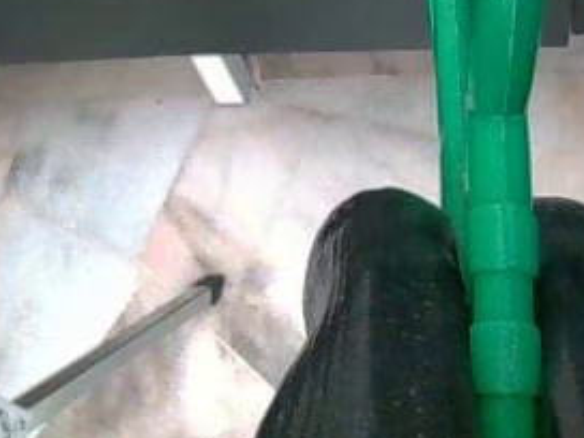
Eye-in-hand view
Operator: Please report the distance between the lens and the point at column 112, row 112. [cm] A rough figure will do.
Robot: Depth: 106 cm.
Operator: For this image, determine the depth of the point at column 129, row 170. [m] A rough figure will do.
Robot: Around 1.02 m.
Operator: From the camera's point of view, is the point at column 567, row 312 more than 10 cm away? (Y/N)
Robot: N.
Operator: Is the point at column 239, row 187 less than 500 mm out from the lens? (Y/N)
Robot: N.
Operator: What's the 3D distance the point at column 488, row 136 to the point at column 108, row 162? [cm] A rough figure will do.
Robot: About 99 cm.
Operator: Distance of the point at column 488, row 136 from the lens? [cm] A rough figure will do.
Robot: I'd estimate 8 cm.
